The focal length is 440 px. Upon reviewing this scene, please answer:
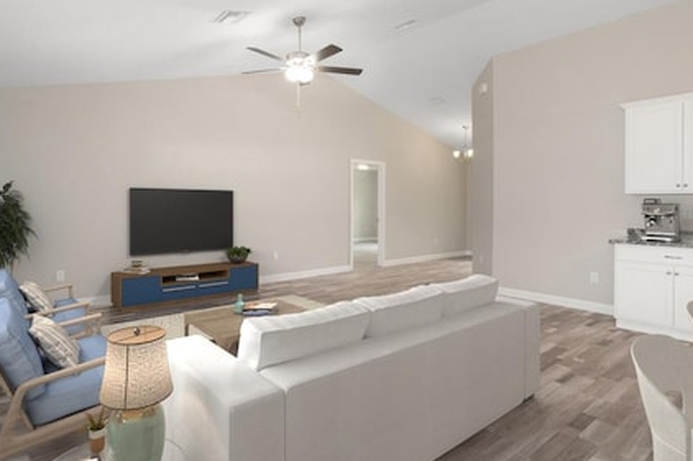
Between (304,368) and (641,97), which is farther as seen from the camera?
(641,97)

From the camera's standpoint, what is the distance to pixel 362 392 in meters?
1.92

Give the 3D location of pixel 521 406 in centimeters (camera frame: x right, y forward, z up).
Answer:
(112, 306, -113)

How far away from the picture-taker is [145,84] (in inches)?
219

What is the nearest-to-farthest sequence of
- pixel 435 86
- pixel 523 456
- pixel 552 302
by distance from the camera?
1. pixel 523 456
2. pixel 552 302
3. pixel 435 86

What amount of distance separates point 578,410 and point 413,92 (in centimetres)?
599

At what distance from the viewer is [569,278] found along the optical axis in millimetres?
5750

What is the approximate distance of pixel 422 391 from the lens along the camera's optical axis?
2216 mm

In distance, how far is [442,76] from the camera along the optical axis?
23.0ft

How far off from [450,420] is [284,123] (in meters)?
5.71

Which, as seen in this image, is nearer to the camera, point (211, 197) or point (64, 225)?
point (64, 225)

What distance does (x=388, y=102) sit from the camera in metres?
8.46

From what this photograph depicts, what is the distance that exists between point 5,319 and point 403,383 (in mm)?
1907

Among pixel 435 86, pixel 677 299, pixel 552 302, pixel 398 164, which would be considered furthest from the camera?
pixel 398 164

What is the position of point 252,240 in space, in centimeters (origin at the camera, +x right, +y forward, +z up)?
(-152, 685, -14)

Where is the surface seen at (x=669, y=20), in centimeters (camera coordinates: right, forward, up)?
(337, 481, 223)

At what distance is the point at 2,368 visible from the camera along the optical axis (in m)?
1.91

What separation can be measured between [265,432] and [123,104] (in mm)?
5162

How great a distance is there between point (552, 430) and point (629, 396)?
3.02 feet

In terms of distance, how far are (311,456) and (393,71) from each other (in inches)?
251

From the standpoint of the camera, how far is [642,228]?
5109 mm

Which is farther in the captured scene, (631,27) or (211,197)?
(211,197)

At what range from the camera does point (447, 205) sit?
34.1 feet
